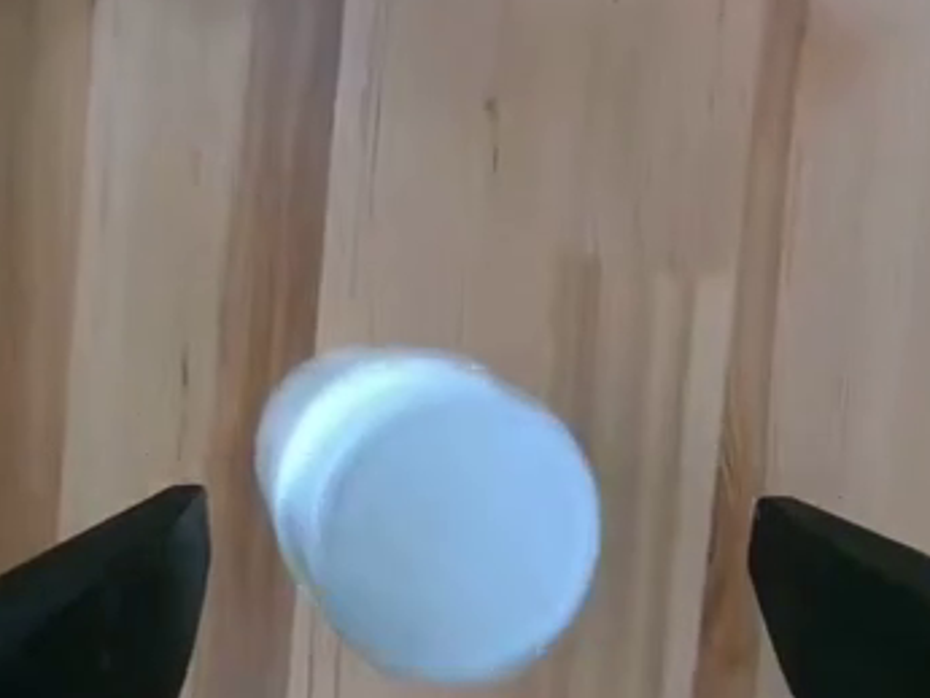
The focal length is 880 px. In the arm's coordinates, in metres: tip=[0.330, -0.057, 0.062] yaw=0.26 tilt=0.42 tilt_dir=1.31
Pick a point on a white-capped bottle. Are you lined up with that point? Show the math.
White-capped bottle: at (429, 516)
Spot straight below the gripper: (494, 541)
Gap right in the picture ~ -0.008 m
Gap up in the picture ~ 0.004 m
Picture right, in the arm's axes = (cos(yaw), sin(yaw)) = (cos(0.26), sin(0.26)) = (0.966, 0.257)
Picture up, in the arm's axes = (-sin(yaw), cos(yaw)) = (-0.257, 0.966)
Move = gap right * picture right + gap up * picture up = -0.008 * (0.966, 0.257) + 0.004 * (-0.257, 0.966) = (-0.009, 0.002) m
Goal = tip + move = (0.330, -0.057) + (-0.009, 0.002) = (0.321, -0.055) m
Distance to move = sqrt((-0.009)**2 + 0.002**2) = 0.009 m
Lined up (within 0.02 m)? 0.009 < 0.02, so yes
